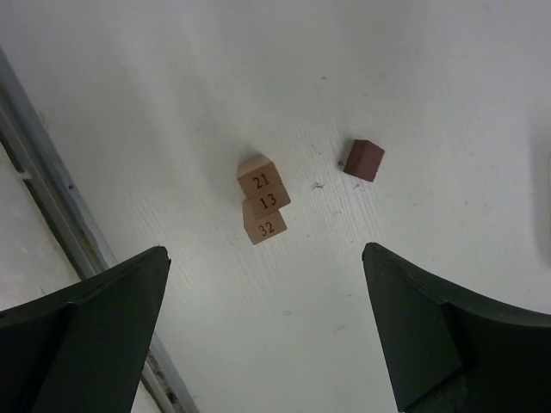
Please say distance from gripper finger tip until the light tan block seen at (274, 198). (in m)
0.067
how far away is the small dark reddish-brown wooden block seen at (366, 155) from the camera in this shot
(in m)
0.267
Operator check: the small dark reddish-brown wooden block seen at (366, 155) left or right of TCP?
right
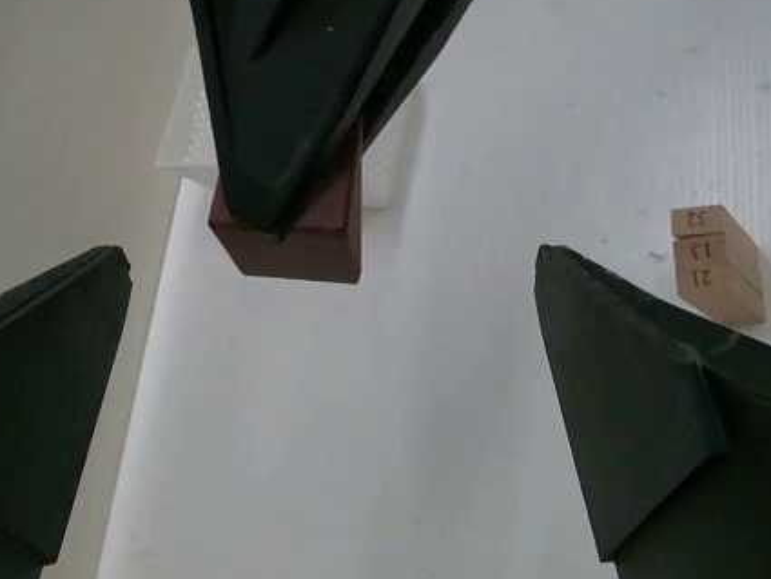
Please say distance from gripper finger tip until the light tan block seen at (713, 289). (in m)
0.257
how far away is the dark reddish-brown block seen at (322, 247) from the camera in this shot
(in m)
0.151
